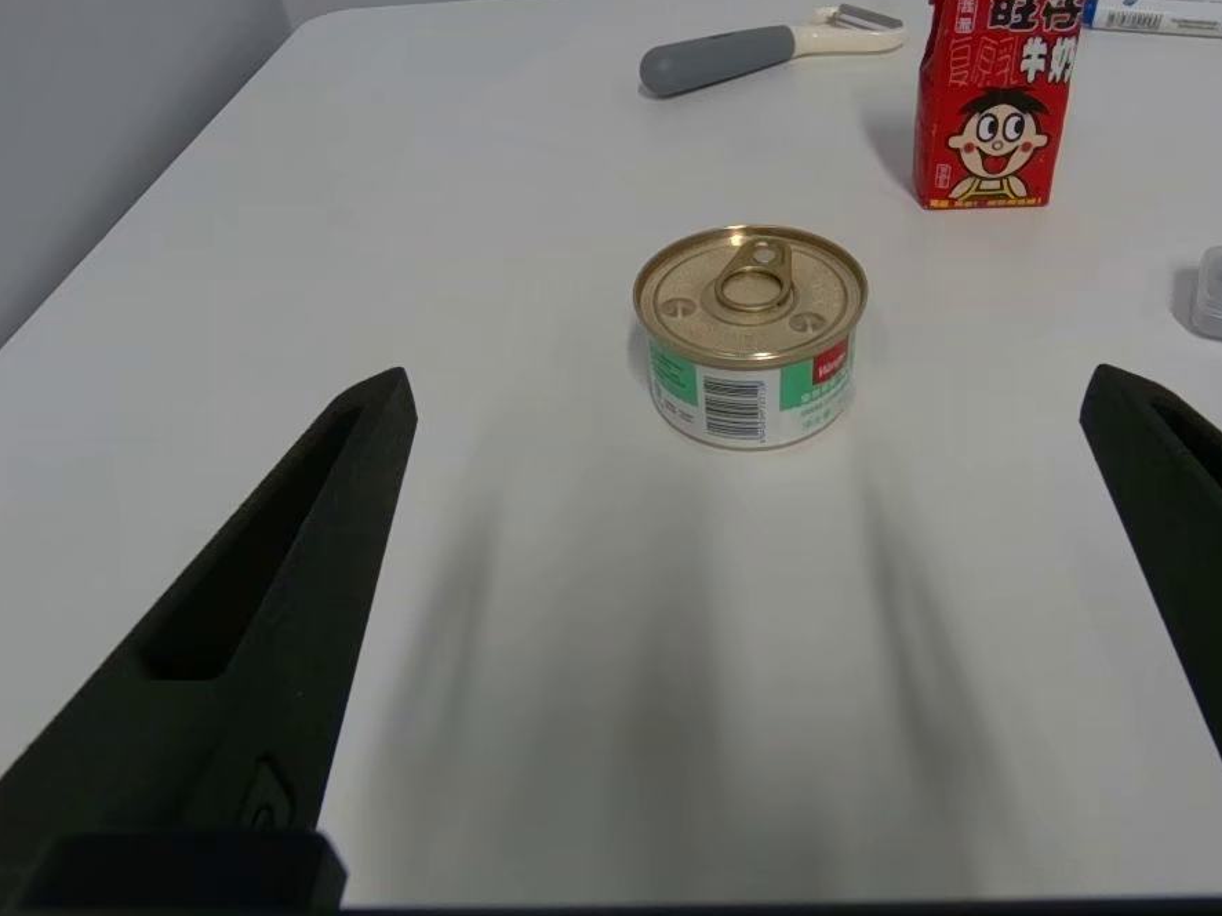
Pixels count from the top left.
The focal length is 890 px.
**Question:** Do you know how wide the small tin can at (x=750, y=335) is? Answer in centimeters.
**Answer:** That'd be about 5.8 cm.

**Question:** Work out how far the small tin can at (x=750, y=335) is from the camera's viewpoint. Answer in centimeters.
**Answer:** Maybe 24.0 cm.

